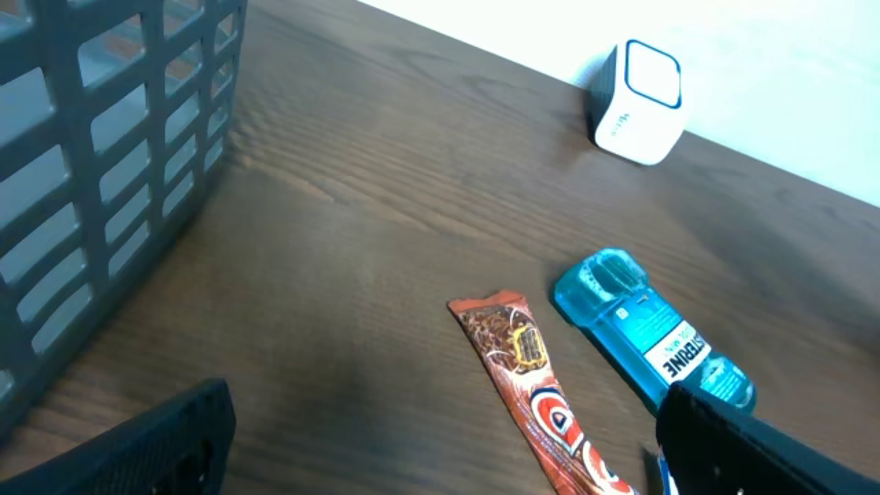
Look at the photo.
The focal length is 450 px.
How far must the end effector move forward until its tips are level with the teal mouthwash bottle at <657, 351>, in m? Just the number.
0.150

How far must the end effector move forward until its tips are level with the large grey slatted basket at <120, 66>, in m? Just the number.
0.066

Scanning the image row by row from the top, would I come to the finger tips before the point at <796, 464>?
yes

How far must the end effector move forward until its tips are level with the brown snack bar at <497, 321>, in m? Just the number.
0.150

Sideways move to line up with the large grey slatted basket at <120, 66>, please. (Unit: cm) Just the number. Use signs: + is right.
-9.2

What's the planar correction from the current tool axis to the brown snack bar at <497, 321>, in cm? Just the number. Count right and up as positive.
(+3.3, -8.4)

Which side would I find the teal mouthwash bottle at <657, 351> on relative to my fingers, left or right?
right

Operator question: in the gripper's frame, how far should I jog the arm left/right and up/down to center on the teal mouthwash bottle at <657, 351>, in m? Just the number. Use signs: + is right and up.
(+0.135, -0.107)

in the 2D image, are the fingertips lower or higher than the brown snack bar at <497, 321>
lower

